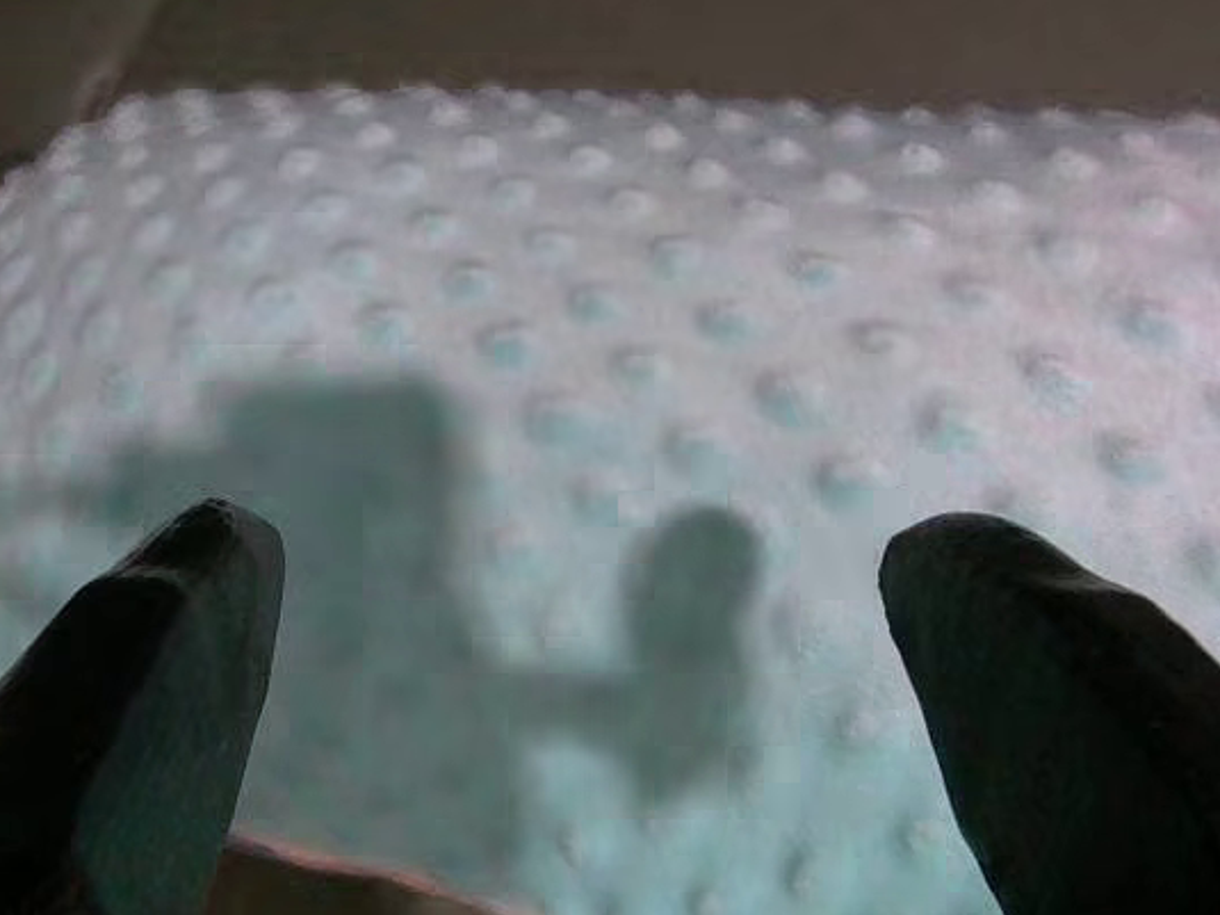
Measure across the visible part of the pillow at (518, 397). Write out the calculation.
Actual size ~ 17.4 cm
Edge pixels: (499, 898), (531, 94)
Size in the image = sqrt((531 - 499)**2 + (898 - 94)**2) = 805 px
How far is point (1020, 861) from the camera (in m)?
0.08
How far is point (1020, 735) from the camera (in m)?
0.08
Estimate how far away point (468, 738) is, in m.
0.17
